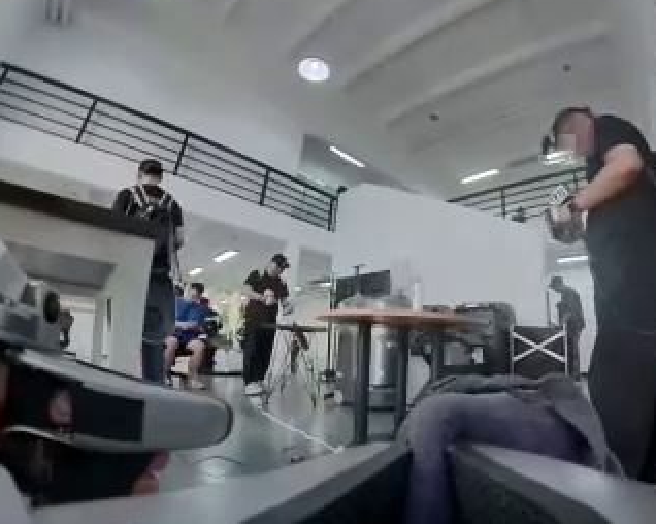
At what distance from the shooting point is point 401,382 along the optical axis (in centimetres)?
188.0

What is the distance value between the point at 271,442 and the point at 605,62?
7.193 metres

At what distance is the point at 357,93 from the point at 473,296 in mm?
5235

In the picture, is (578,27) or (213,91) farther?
(213,91)

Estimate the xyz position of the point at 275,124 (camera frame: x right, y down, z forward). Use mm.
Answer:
(-1141, -2749, 6303)

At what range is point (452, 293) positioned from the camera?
3.733 m

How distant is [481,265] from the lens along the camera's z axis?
3.532 m

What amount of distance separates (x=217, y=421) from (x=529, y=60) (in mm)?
6752

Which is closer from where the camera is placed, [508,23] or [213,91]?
[508,23]

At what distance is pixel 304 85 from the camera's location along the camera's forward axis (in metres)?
6.358

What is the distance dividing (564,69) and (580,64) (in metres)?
0.322

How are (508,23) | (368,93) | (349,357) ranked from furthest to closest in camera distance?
(368,93) > (508,23) > (349,357)

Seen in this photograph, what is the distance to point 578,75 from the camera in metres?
4.154

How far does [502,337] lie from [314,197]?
5.011m

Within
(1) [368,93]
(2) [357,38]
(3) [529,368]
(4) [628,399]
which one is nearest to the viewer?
(4) [628,399]

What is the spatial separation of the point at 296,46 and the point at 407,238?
14.168ft

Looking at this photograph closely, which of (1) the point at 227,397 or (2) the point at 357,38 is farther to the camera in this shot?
(2) the point at 357,38

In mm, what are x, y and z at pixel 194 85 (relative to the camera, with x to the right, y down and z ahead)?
(-2507, -3111, 5370)

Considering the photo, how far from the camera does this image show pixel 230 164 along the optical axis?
17.809ft

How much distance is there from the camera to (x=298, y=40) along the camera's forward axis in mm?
5421

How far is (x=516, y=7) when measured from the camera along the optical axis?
143.41 inches

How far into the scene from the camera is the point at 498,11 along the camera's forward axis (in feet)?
12.634

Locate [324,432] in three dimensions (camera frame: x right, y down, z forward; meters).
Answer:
(-0.066, 1.102, 1.902)
